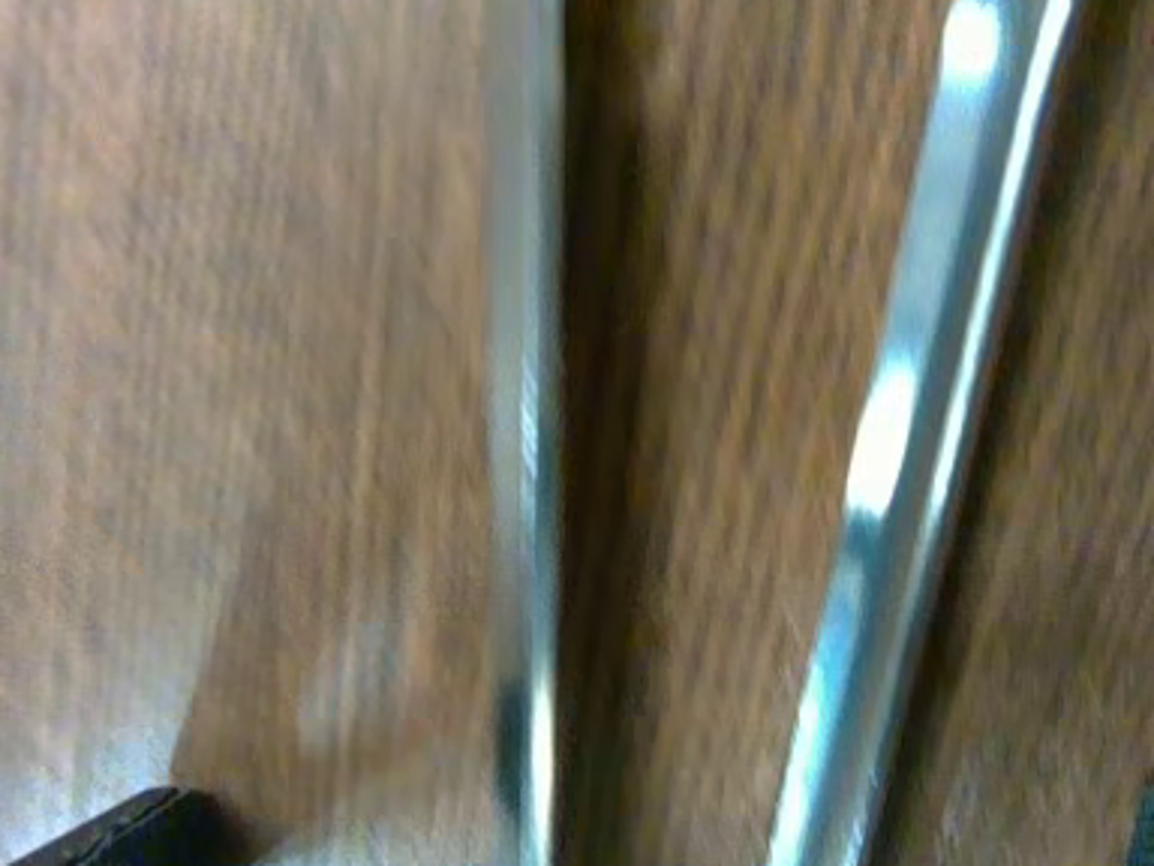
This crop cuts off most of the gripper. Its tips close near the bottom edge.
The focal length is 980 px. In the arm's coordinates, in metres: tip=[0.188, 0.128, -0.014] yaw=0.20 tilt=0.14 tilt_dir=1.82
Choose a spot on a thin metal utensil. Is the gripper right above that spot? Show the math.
Thin metal utensil: at (1011, 19)
Where the gripper would land: (666, 821)
Offset right in the image: about 0.026 m
Offset up in the image: about 0.072 m
Image right, in the arm's axes = (cos(yaw), sin(yaw)) = (cos(0.20), sin(0.20)) = (0.980, 0.199)
Image up, in the arm's axes = (-sin(yaw), cos(yaw)) = (-0.199, 0.980)
Move = offset right * image right + offset up * image up = 0.026 * (0.980, 0.199) + 0.072 * (-0.199, 0.980) = (0.011, 0.076) m
New position = tip + move = (0.188, 0.128) + (0.011, 0.076) = (0.199, 0.204) m
Distance to move = sqrt(0.011^2 + 0.076^2) = 0.077 m
Lined up (within 0.02 m)? 0.077 >= 0.02, so no
